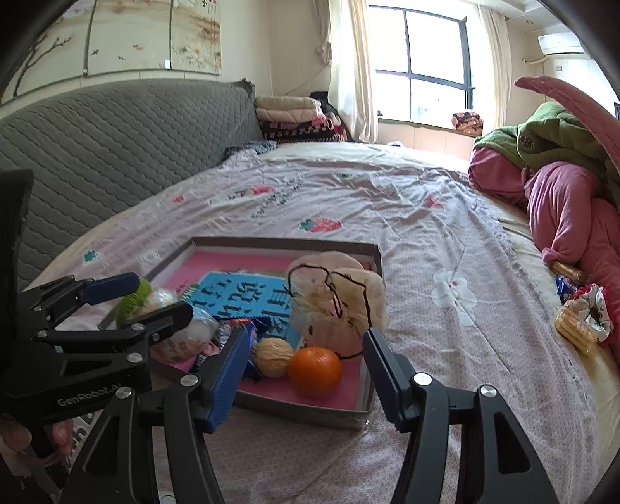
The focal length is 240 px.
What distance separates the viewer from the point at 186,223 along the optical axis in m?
0.466

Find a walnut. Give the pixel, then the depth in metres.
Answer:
[273,357], 0.173 metres

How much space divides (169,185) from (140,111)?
38.5 cm

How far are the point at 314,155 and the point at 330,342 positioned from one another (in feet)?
3.483

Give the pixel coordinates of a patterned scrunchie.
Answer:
(581, 314)

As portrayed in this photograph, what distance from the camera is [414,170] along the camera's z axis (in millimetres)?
711

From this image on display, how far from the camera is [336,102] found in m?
2.060

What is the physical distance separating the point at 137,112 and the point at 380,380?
1155mm

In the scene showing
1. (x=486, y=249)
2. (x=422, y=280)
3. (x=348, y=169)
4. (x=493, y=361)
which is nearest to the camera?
(x=493, y=361)

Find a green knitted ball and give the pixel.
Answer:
[134, 297]

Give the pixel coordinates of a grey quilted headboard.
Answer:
(116, 147)

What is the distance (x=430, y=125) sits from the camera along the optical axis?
2083 millimetres

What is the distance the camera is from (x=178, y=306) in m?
0.136

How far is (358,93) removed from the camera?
1.949 m

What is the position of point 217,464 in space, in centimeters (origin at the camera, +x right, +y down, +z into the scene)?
(-6.5, 14.0, 12.2)

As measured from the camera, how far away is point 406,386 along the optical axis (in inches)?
2.81

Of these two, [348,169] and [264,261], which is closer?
[264,261]

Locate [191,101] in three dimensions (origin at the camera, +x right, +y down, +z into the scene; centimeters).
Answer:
(-62.0, -90.6, 91.8)

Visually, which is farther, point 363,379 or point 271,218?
point 271,218

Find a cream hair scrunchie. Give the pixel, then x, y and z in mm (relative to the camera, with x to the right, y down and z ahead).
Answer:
(337, 302), at (25, 26, 197)

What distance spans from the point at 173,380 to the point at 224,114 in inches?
60.25

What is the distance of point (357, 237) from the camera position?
15.40 inches

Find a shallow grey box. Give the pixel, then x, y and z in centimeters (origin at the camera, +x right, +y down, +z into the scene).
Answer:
(310,411), at (0.2, 9.2, 13.7)
